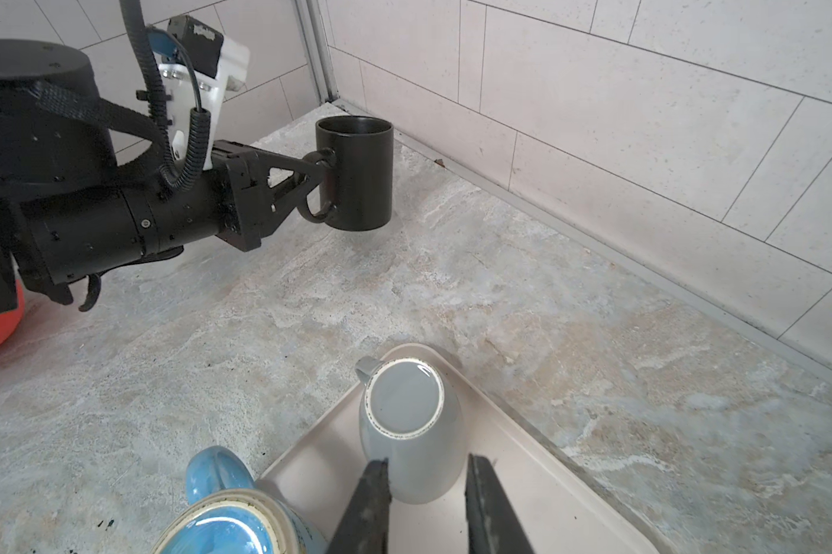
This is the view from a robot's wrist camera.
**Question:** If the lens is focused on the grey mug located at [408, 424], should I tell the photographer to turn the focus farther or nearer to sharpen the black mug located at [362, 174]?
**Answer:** farther

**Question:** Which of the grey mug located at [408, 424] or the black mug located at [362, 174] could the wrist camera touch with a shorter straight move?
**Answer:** the grey mug

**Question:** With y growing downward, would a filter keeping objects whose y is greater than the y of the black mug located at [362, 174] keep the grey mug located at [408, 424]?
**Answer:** yes

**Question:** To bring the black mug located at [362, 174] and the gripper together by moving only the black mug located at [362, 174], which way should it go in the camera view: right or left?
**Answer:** right

